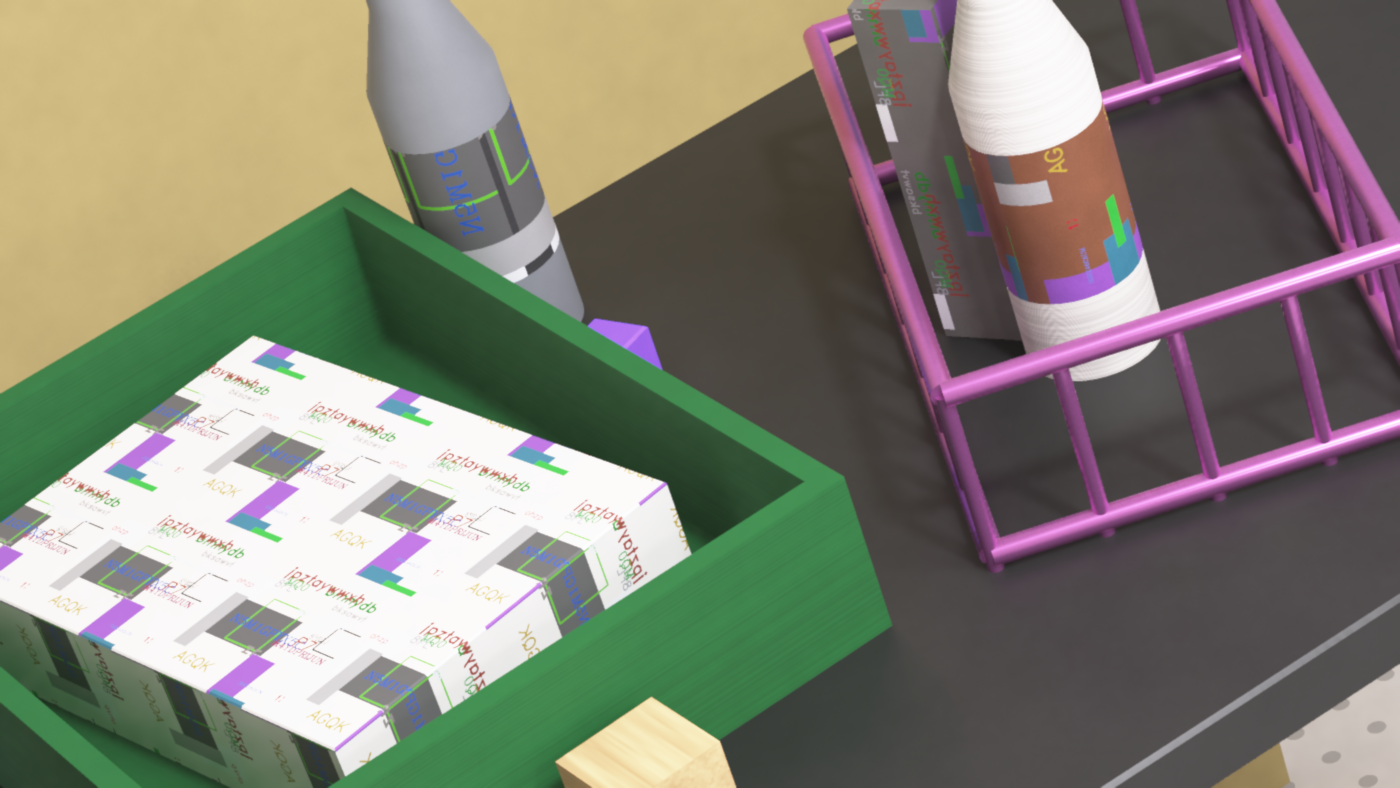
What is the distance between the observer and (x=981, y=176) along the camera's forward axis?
6.340 ft

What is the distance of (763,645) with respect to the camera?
183.0 cm

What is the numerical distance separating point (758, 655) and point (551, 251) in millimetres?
332

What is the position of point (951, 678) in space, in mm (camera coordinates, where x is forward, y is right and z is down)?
(1824, 99, 112)

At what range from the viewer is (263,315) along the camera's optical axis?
2.118m

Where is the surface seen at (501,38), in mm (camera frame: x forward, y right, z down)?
(2535, -108, -194)

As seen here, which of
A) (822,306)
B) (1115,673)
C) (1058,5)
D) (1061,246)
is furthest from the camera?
(1058,5)

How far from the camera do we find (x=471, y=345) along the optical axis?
6.808 ft

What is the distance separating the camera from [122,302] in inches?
97.23

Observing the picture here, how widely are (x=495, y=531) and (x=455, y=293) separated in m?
0.194

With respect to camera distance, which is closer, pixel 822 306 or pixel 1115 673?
pixel 1115 673

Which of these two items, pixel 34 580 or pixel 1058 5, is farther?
pixel 1058 5

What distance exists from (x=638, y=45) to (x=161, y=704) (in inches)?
30.74

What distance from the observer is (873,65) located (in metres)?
1.953

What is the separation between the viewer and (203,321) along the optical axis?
210.2 cm

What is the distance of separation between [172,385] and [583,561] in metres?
0.314

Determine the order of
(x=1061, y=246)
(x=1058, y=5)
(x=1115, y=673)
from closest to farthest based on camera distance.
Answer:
(x=1115, y=673) < (x=1061, y=246) < (x=1058, y=5)

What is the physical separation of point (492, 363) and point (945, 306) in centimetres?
20.6

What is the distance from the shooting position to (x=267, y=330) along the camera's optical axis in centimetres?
212.2

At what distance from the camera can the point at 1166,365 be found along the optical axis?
196.3 centimetres

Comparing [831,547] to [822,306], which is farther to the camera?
[822,306]

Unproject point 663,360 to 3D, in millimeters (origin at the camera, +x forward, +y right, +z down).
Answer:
(2080, -16, -15)

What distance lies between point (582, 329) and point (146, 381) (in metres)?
0.235
